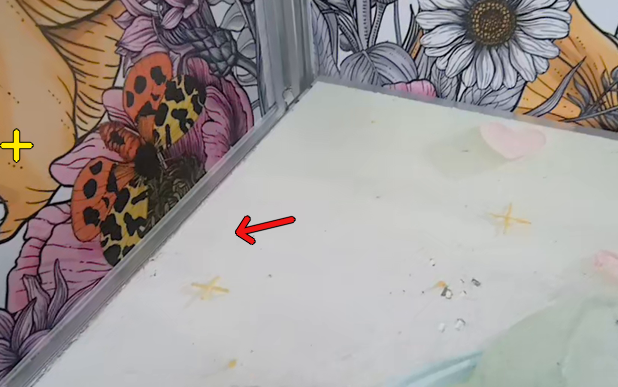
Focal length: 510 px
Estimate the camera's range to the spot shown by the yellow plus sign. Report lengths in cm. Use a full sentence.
Along the camera's viewing axis, the spot shown by the yellow plus sign is 30.4 centimetres out.

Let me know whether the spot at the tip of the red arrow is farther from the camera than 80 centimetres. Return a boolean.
False

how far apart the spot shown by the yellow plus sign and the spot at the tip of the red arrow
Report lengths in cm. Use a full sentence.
The distance separating the spot shown by the yellow plus sign and the spot at the tip of the red arrow is roughly 13.1 centimetres.

